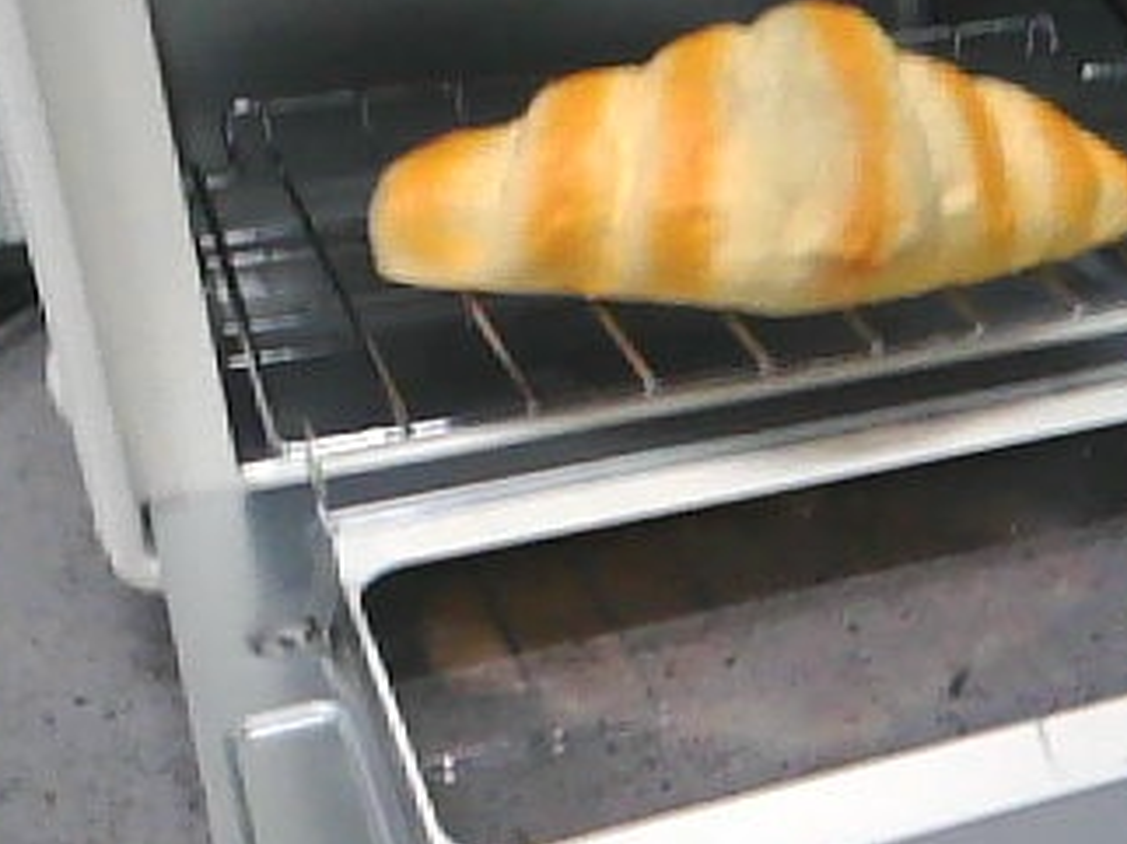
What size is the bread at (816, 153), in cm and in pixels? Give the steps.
Real size ≈ 13.8 cm
Endpoints: (373, 228), (1060, 113)
Apparent size = √((1060 - 373)² + (228 - 113)²) = 697 px
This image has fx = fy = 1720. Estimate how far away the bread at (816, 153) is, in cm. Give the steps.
Distance = focal length × real size / apparent size = 1720 × 13.8 / 697 = 34.1 cm
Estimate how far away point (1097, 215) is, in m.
0.349
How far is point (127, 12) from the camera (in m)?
0.289
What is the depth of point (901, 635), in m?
0.374
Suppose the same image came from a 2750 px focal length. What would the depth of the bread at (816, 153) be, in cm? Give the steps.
Distance = focal length × real size / apparent size = 2750 × 13.8 / 697 = 54.4 cm
